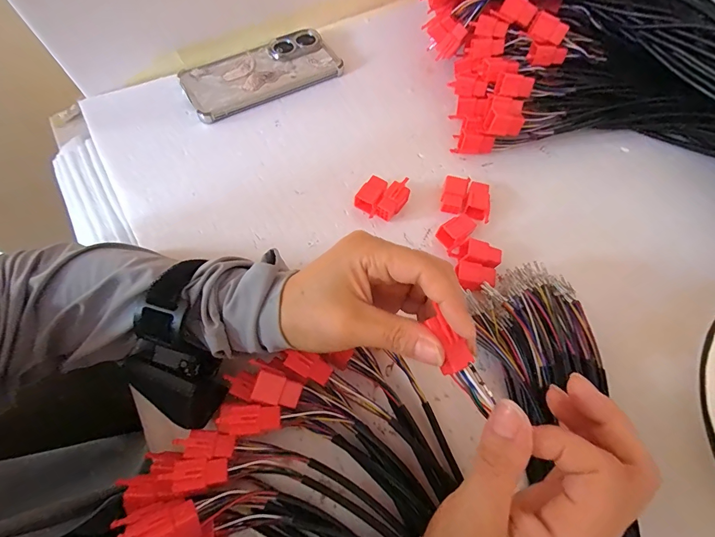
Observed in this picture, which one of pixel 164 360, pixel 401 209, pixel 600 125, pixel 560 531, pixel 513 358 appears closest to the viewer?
pixel 560 531

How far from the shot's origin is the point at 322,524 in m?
0.228

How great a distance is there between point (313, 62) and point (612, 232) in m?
0.347

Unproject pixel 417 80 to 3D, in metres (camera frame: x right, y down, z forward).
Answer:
(0.067, -0.211, 0.425)

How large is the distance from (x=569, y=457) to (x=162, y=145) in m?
0.402

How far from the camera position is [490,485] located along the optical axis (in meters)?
0.166

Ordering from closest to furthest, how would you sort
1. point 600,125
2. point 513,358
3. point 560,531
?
point 560,531
point 513,358
point 600,125

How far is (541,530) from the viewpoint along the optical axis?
0.158 m

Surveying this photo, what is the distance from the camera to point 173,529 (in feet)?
0.664

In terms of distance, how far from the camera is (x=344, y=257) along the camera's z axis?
0.208 metres

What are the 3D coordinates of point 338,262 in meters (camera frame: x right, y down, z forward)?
(-0.010, -0.003, 0.208)

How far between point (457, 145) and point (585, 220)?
0.454 ft

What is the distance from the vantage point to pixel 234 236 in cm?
32.9

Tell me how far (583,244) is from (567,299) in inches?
3.45

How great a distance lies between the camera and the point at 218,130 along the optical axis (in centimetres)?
38.3

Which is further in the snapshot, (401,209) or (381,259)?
(401,209)

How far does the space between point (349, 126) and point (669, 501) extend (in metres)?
0.519

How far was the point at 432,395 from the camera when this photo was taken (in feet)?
0.902

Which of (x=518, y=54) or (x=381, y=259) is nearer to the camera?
(x=381, y=259)

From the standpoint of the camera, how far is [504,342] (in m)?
0.280

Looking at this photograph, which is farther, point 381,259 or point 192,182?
point 192,182

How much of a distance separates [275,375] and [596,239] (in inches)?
11.87

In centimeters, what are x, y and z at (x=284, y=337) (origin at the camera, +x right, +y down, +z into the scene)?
(-4.3, 4.0, 22.0)
